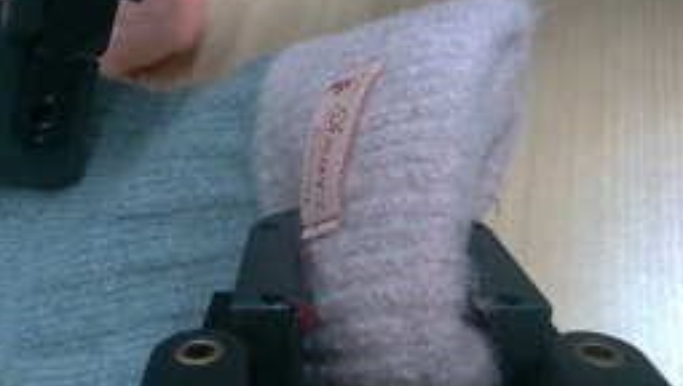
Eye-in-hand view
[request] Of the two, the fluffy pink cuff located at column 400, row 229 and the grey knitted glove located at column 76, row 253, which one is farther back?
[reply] The grey knitted glove.
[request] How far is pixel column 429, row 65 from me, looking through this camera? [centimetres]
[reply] ~10 cm.
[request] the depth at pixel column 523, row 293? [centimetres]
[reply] ~8 cm.
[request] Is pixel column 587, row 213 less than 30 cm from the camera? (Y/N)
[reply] Y.
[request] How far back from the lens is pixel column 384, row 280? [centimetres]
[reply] ~9 cm.
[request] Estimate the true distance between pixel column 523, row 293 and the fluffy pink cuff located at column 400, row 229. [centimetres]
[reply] ~2 cm.
